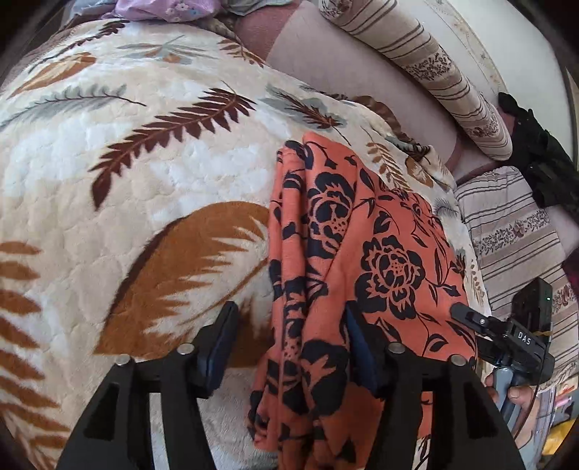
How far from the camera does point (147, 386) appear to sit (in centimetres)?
6.0

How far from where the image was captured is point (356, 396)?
0.08 meters

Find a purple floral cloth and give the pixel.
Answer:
(169, 9)

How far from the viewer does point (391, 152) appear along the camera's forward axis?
1.332 feet

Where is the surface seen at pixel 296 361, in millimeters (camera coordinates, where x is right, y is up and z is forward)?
(4, -52, 93)

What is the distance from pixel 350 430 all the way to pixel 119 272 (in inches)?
5.54

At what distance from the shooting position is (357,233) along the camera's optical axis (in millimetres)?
136

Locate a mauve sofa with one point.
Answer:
(325,50)

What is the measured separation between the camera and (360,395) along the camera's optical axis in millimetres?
82

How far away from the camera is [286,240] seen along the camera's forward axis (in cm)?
12.7

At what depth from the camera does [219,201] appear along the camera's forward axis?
152 mm

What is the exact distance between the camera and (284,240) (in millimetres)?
128

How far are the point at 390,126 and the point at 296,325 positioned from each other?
0.53 m

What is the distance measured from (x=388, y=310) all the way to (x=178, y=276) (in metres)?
0.14

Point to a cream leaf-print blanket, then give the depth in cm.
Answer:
(137, 162), 12.8 cm

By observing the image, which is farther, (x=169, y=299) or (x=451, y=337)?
(x=451, y=337)

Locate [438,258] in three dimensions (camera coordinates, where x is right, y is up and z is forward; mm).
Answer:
(157, -10, 194)

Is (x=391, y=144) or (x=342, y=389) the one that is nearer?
(x=342, y=389)

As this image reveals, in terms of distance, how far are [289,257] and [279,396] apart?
72 millimetres

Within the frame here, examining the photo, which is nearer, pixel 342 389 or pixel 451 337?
pixel 342 389
